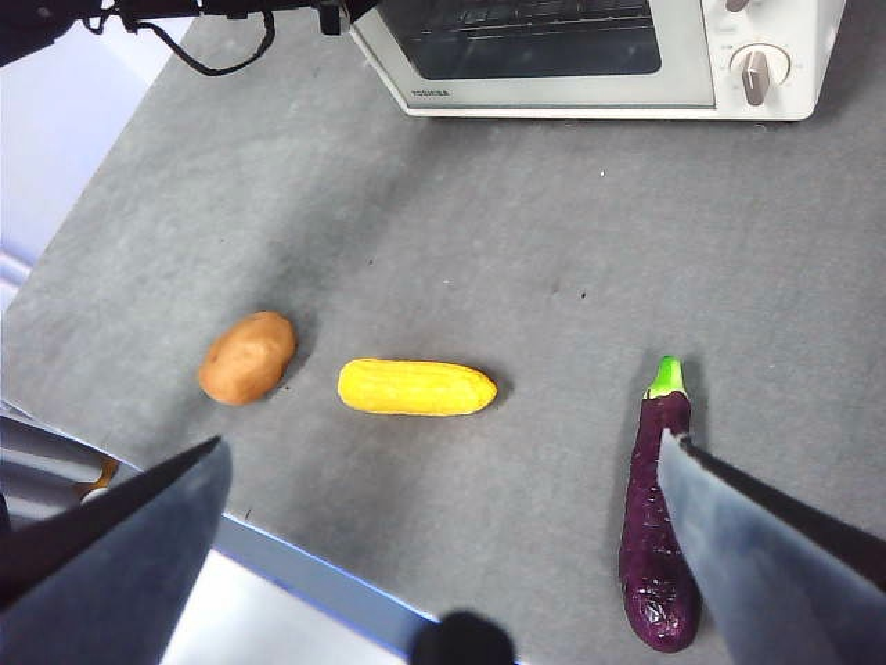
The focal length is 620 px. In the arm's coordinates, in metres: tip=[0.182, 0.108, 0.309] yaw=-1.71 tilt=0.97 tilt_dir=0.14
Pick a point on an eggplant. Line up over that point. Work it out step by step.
Eggplant: pixel (662, 599)
Going straight down, the gripper lands at: (632, 613)
Error right in the image ≈ 0.017 m
Error up in the image ≈ 0.006 m
Image right, in the arm's axes = (cos(yaw), sin(yaw)) = (cos(-1.71), sin(-1.71)) = (-0.139, -0.990)
Image up, in the arm's axes = (-sin(yaw), cos(yaw)) = (0.990, -0.139)
Move = error right * image right + error up * image up = 0.017 * (-0.139, -0.990) + 0.006 * (0.990, -0.139) = (0.004, -0.018) m
Target = tip + move = (0.182, 0.108) + (0.004, -0.018) = (0.186, 0.090) m
Length of the move = sqrt(0.004^2 + (-0.018)^2) = 0.018 m
Already lined up (within 0.02 m)? 0.018 < 0.02, so yes
